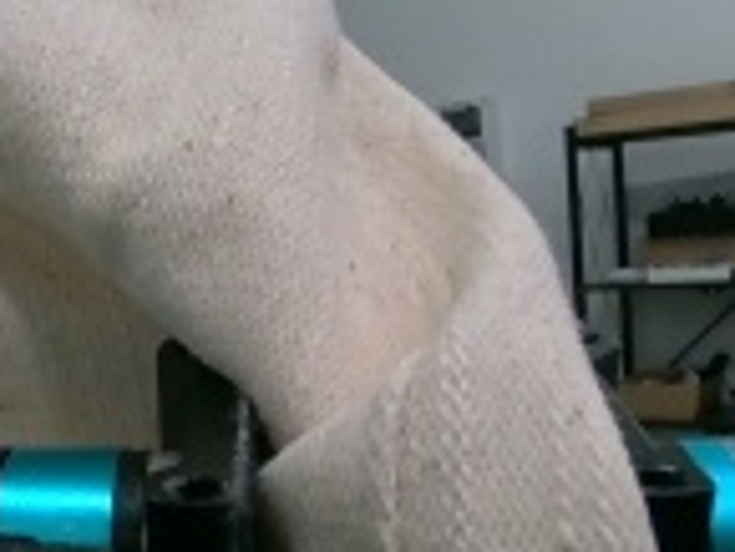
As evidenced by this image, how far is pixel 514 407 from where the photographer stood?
3.20 inches

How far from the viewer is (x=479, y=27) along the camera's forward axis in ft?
11.52

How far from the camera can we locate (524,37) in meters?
3.45

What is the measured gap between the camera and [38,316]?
12.2 cm

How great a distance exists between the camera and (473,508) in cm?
7.8

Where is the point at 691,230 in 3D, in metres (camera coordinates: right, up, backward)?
(0.895, 0.121, -3.198)

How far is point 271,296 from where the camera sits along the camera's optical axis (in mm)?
95

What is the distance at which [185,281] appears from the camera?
9.5 cm

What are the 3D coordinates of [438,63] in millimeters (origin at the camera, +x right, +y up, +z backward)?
(213, 671, -3606)

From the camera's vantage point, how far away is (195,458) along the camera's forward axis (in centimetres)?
8.8

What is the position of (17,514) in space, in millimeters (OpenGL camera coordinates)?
(-27, -19, -83)

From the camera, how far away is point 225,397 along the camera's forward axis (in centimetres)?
9.5
